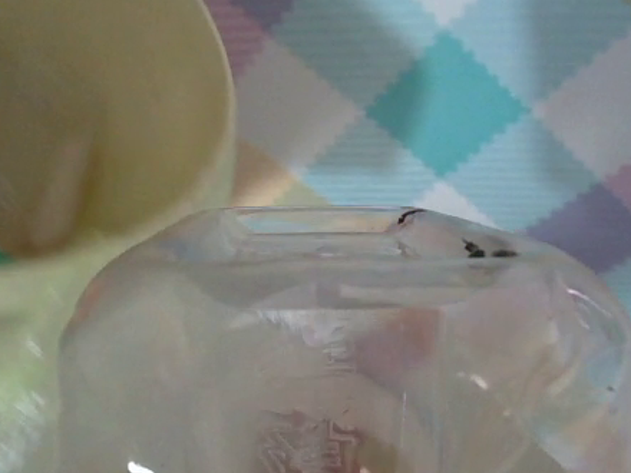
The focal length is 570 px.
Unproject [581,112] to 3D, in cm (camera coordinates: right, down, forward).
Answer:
(19.3, -9.0, 40.4)

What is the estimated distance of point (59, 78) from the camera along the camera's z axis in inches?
13.30

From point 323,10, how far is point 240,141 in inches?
5.14

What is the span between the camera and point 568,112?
406 millimetres

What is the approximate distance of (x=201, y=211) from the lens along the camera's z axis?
217 mm

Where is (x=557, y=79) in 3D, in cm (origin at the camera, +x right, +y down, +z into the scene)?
(17.0, -11.0, 39.3)

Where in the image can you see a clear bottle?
(354, 433)

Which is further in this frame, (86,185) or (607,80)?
(607,80)

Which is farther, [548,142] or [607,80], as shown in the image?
[548,142]

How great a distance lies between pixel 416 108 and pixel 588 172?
145 mm

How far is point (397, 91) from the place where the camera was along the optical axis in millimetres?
423

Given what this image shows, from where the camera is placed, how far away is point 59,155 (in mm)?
339

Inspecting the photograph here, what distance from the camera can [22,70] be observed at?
13.46 inches

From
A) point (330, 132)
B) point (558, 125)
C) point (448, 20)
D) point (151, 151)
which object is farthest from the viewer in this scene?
point (330, 132)

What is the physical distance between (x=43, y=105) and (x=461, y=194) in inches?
12.25

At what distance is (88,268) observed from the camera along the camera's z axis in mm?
175

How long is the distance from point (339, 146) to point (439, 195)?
0.094 metres

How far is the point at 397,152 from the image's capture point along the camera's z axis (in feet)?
1.500
